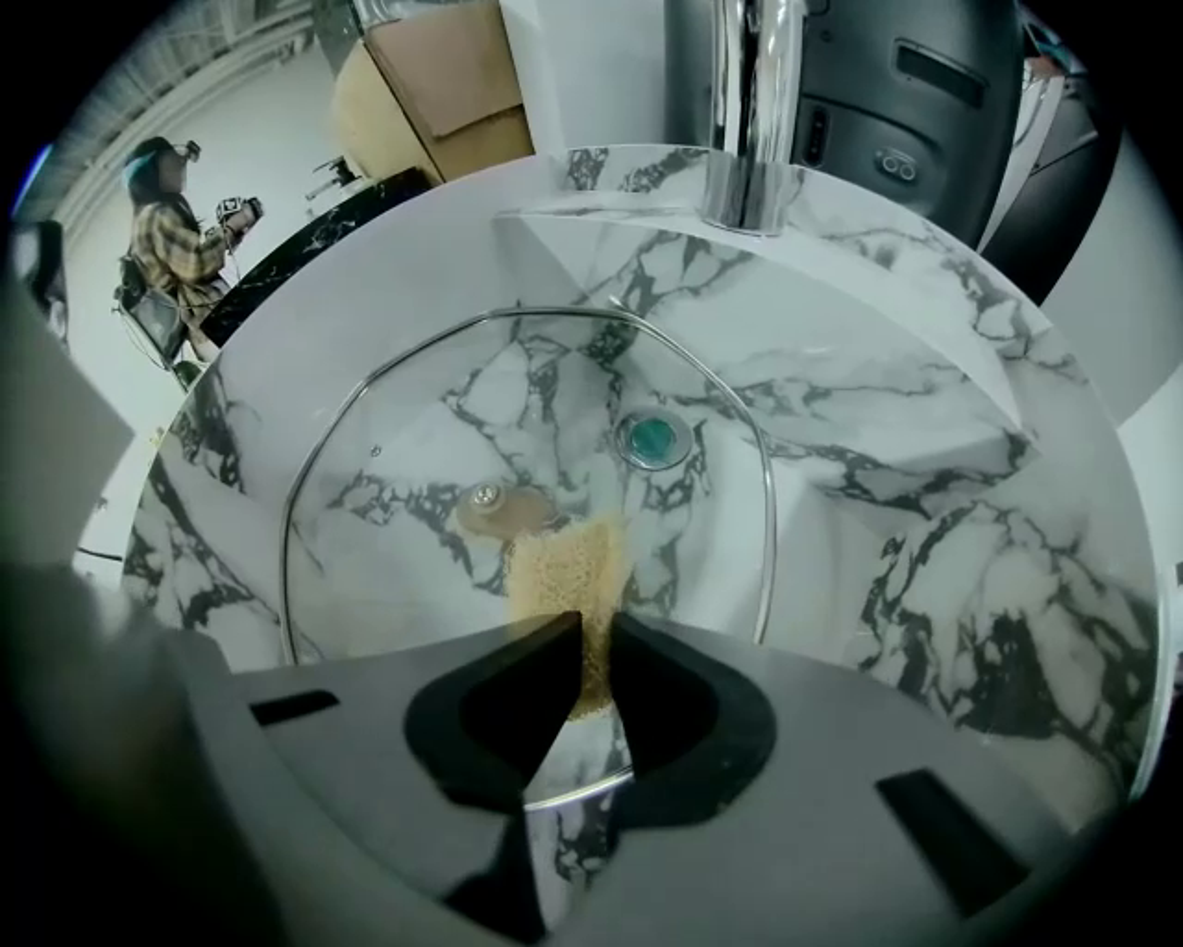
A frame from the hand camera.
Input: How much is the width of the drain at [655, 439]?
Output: roughly 5.8 centimetres
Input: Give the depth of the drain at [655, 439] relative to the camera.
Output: roughly 20.8 centimetres
